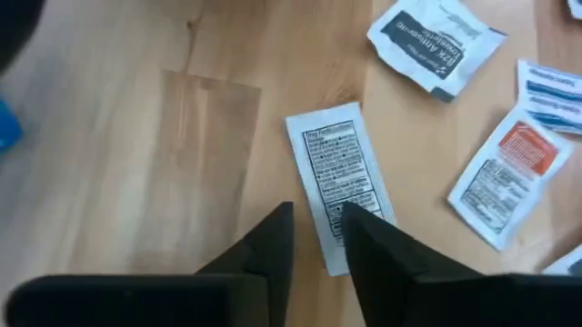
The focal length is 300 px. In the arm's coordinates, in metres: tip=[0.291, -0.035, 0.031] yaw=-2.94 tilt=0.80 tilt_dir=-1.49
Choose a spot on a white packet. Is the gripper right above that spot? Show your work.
White packet: pixel (328, 135)
Going straight down, the gripper lands at: (318, 219)
Error right in the picture: about 0.004 m
Error up in the picture: about 0.033 m
Picture right, in the arm's axes = (cos(yaw), sin(yaw)) = (cos(-2.94), sin(-2.94)) = (-0.980, -0.200)
Picture up, in the arm's axes = (-sin(yaw), cos(yaw)) = (0.200, -0.980)
Move = error right * picture right + error up * picture up = 0.004 * (-0.980, -0.200) + 0.033 * (0.200, -0.980) = (0.003, -0.033) m
Target = tip + move = (0.291, -0.035) + (0.003, -0.033) = (0.294, -0.068) m
Distance to move = sqrt(0.003^2 + (-0.033)^2) = 0.033 m
Lined up (within 0.02 m)? 0.033 >= 0.02, so no
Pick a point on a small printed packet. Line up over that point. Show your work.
Small printed packet: pixel (550, 86)
Going straight down, the gripper lands at: (318, 219)
Error right in the picture: about 0.113 m
Error up in the picture: about 0.066 m
Picture right, in the arm's axes = (cos(yaw), sin(yaw)) = (cos(-2.94), sin(-2.94)) = (-0.980, -0.200)
Picture up, in the arm's axes = (-sin(yaw), cos(yaw)) = (0.200, -0.980)
Move = error right * picture right + error up * picture up = 0.113 * (-0.980, -0.200) + 0.066 * (0.200, -0.980) = (-0.098, -0.087) m
Target = tip + move = (0.291, -0.035) + (-0.098, -0.087) = (0.193, -0.122) m
Distance to move = sqrt((-0.098)^2 + (-0.087)^2) = 0.131 m
Lined up before moving (within 0.02 m)? 0.131 >= 0.02, so no
